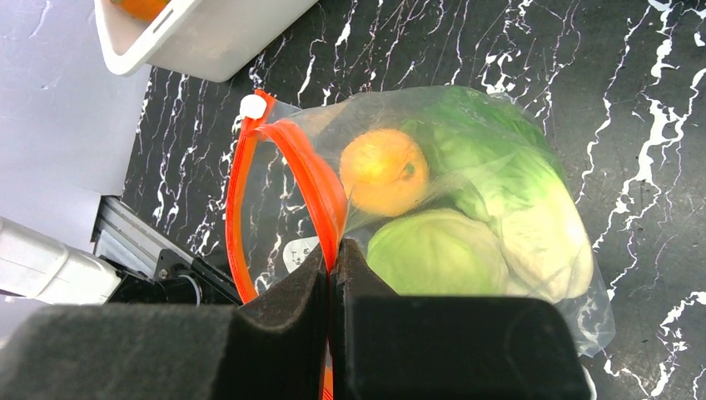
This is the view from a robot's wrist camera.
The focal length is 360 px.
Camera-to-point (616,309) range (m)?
0.282 m.
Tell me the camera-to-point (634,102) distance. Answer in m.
0.281 m.
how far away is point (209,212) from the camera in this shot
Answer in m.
0.527 m.
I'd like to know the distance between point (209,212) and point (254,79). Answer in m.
0.200 m.
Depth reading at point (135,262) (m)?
0.622 m.
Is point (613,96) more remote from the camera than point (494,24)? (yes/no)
No.
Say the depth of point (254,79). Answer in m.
0.493 m.
